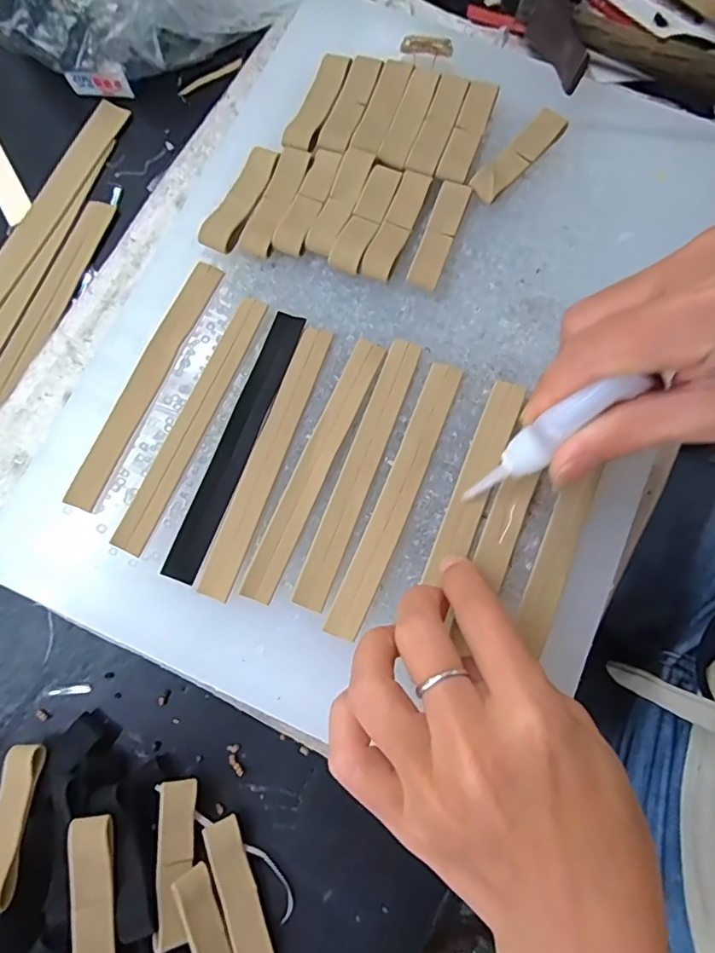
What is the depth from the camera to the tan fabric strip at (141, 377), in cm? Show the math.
Edge pixels: (210, 265), (75, 507)
Real span across the view ≈ 13.0 cm
Span in the image = sqrt((210 - 75)^2 + (507 - 265)^2) = 277 px
Focal length ≈ 520 px
Distance from the camera = focal length * real span / span in the image = 520 * 13.0 / 277 = 24.4 cm
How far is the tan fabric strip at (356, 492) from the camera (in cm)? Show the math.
Edge pixels: (408, 343), (305, 607)
Real span across the view ≈ 12.8 cm
Span in the image = sqrt((408 - 305)^2 + (607 - 343)^2) = 283 px
Distance from the camera = focal length * real span / span in the image = 520 * 12.8 / 283 = 23.5 cm
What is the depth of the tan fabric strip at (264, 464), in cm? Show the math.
Edge pixels: (317, 329), (209, 597)
Real span across the view ≈ 13.1 cm
Span in the image = sqrt((317 - 209)^2 + (597 - 329)^2) = 289 px
Distance from the camera = focal length * real span / span in the image = 520 * 13.1 / 289 = 23.6 cm
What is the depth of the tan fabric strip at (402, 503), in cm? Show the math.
Edge pixels: (451, 366), (339, 636)
Real span across the view ≈ 13.0 cm
Span in the image = sqrt((451 - 339)^2 + (636 - 366)^2) = 292 px
Distance from the camera = focal length * real span / span in the image = 520 * 13.0 / 292 = 23.2 cm
